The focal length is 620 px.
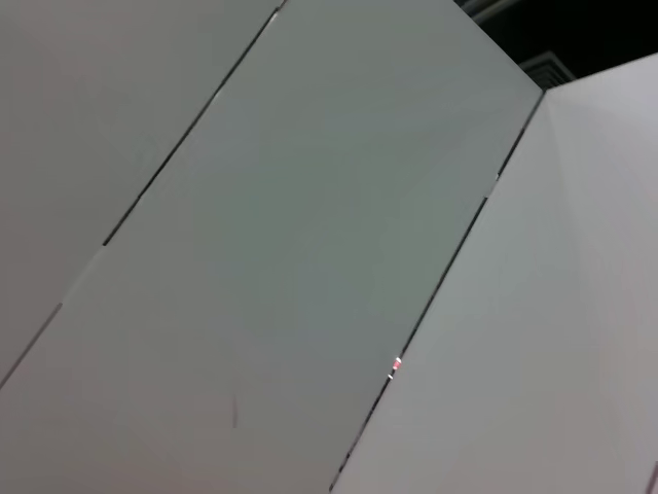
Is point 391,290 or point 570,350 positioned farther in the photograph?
point 391,290

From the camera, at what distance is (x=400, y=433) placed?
0.761 meters

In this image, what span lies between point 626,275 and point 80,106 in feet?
1.969

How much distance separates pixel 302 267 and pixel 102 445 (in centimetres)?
29.8

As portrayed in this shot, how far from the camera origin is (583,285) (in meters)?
0.682

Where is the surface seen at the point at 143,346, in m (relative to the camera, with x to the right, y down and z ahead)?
(-0.212, 0.108, 0.691)

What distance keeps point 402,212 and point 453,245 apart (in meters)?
0.093

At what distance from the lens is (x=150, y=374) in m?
0.693

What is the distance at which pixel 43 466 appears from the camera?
2.112 feet

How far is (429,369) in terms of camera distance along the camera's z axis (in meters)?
0.785

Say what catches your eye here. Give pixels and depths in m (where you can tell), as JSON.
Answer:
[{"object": "panels", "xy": [309, 237], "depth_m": 0.780}, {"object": "dark strip", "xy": [586, 31]}, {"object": "seams", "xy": [452, 258], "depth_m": 0.871}]

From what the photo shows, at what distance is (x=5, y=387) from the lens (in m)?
0.632

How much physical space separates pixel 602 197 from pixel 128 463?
615 mm

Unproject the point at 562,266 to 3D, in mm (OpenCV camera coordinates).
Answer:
(261, 20, 721)

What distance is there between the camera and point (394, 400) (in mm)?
799

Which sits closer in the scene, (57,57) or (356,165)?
(57,57)

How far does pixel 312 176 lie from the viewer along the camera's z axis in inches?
30.84

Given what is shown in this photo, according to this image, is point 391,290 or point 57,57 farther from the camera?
point 391,290
